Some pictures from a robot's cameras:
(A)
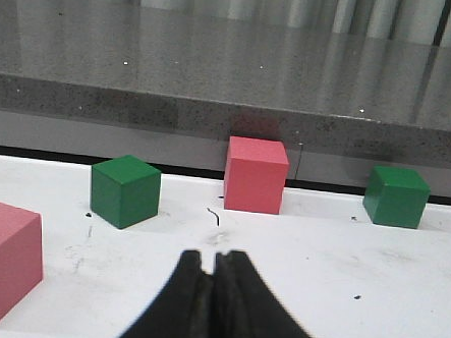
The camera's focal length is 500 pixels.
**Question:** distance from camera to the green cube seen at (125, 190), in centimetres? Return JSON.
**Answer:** {"estimate_cm": 45.0}

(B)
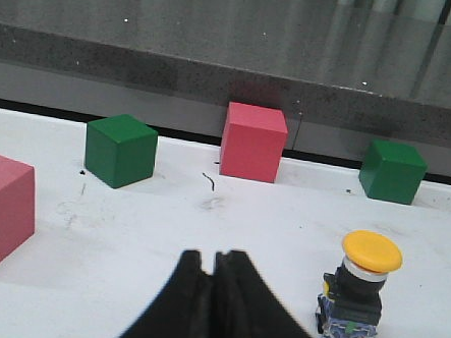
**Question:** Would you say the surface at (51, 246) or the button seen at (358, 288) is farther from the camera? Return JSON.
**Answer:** {"estimate": "surface at (51, 246)"}

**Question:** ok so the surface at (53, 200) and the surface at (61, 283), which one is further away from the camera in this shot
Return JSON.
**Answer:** {"estimate": "surface at (53, 200)"}

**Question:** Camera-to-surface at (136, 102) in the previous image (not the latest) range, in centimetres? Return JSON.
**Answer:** {"estimate_cm": 55.1}

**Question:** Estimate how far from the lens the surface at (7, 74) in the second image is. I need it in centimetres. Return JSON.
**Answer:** {"estimate_cm": 54.8}

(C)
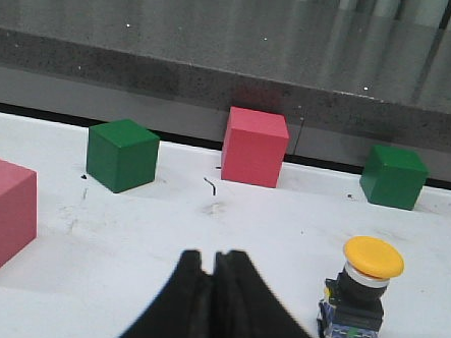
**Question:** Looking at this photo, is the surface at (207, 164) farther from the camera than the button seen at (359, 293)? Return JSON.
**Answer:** {"estimate": true}

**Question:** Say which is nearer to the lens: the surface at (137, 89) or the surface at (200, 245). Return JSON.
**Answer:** {"estimate": "surface at (200, 245)"}

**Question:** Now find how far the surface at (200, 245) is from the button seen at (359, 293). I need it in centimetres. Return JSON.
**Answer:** {"estimate_cm": 14.4}

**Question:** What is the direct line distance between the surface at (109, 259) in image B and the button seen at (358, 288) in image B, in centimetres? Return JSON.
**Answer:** {"estimate_cm": 18.0}

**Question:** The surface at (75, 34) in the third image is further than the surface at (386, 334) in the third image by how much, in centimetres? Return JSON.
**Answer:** {"estimate_cm": 18.5}

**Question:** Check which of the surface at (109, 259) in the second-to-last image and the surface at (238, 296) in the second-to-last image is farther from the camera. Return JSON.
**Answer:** {"estimate": "surface at (109, 259) in the second-to-last image"}

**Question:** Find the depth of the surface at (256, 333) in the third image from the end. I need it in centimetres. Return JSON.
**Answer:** {"estimate_cm": 8.1}

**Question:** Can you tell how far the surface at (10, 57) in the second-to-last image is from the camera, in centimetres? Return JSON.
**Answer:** {"estimate_cm": 53.8}

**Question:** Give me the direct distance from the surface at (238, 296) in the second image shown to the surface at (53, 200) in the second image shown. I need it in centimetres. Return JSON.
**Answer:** {"estimate_cm": 36.2}

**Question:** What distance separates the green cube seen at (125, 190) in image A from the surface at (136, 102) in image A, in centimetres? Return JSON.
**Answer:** {"estimate_cm": 13.8}

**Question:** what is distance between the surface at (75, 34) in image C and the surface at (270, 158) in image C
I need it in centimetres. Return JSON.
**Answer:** {"estimate_cm": 25.3}

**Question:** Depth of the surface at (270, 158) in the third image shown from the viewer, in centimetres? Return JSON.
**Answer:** {"estimate_cm": 50.7}

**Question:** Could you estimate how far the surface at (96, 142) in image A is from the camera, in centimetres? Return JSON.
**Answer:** {"estimate_cm": 57.4}

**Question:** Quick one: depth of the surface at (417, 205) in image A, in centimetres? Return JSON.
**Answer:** {"estimate_cm": 52.7}

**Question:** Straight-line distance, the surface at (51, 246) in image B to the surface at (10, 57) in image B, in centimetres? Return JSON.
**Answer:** {"estimate_cm": 26.2}

